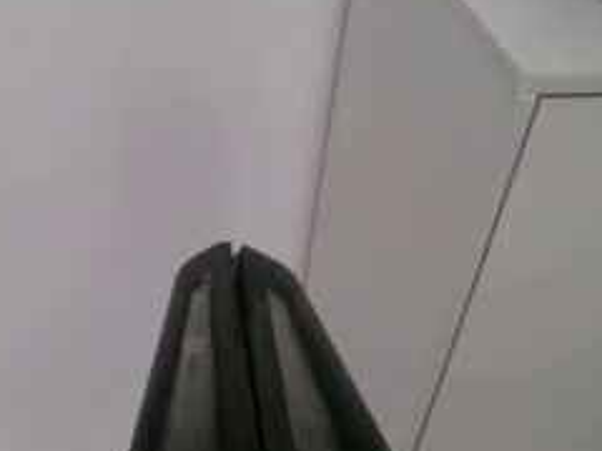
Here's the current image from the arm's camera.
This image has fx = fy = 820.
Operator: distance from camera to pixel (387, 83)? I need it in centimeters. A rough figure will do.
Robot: The camera is 53 cm from pixel (387, 83).
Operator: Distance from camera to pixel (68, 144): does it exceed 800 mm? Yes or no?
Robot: no
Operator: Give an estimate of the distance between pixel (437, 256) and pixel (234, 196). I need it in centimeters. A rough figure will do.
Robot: Estimated: 28 cm.
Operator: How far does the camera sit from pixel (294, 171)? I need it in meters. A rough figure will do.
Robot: Roughly 0.69 m.
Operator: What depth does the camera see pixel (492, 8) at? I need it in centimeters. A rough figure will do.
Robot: About 40 cm from the camera.
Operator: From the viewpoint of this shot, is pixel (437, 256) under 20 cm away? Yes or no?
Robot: no
